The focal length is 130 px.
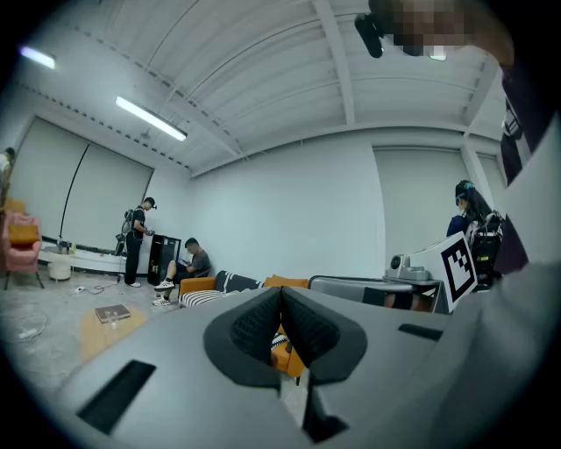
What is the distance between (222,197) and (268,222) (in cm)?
128.7

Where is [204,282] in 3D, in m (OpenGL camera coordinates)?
(-1.120, -0.911, -1.760)

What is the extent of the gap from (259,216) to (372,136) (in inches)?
80.00

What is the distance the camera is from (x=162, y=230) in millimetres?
2654

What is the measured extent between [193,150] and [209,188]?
96.3 centimetres

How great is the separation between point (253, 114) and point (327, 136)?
115.9 centimetres

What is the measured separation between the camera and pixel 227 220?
7.567 feet

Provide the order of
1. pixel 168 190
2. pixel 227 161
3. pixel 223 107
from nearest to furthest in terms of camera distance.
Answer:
1. pixel 223 107
2. pixel 227 161
3. pixel 168 190

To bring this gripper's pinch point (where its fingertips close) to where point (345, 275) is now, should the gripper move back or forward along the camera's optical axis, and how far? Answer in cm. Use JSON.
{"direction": "forward", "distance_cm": 116.8}

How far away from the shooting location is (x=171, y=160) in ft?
9.115

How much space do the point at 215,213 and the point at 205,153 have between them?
4.650 feet

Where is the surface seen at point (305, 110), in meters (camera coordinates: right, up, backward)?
(0.370, 1.562, -1.496)

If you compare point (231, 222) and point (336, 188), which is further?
point (231, 222)

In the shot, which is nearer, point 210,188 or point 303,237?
point 303,237

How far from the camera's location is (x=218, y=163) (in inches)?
103.76

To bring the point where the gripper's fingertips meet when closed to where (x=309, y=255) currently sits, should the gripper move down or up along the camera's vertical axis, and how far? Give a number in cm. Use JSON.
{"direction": "down", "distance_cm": 33.4}

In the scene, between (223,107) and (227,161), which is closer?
(223,107)

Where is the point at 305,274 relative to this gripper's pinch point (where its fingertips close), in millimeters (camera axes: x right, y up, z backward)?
(305, -548, -1369)

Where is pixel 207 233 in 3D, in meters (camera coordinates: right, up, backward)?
(-1.451, -0.224, -2.507)

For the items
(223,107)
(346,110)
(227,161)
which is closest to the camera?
(346,110)

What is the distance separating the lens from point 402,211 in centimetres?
118.7

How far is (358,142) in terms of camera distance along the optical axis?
152.3 centimetres

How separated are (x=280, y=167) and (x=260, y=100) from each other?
3.367 ft

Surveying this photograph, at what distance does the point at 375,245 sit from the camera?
1207mm

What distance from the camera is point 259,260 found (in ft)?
5.947

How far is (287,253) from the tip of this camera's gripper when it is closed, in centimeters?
157.5

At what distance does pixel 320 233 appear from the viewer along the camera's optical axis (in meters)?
1.516
